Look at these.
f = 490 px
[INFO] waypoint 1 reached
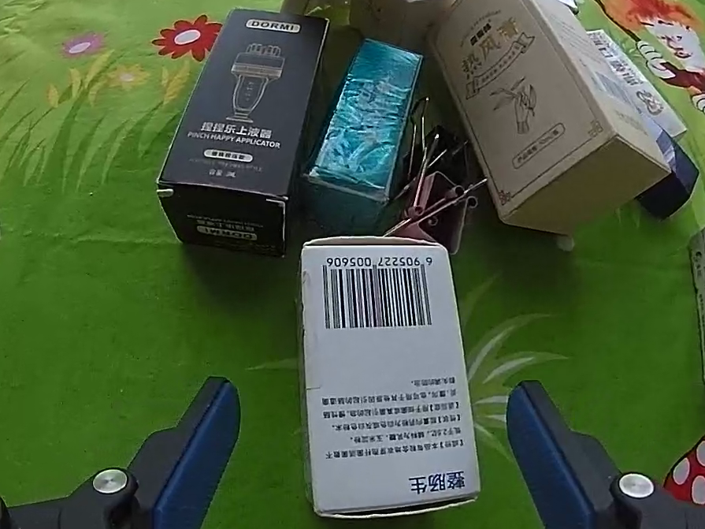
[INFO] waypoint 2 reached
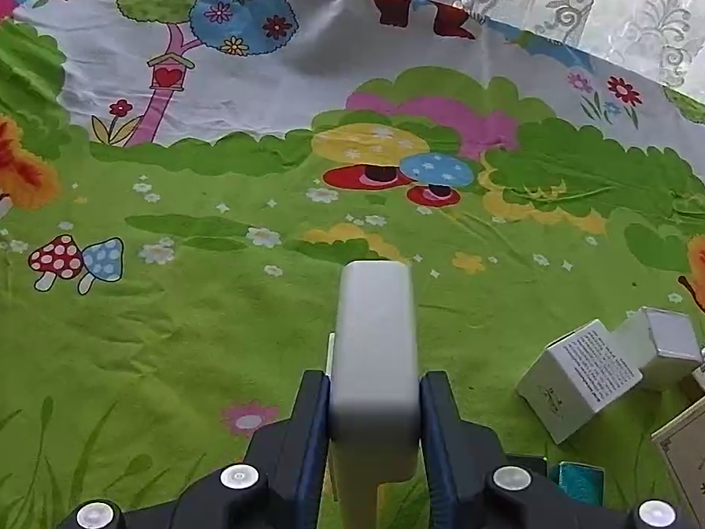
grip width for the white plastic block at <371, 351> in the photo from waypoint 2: 2cm
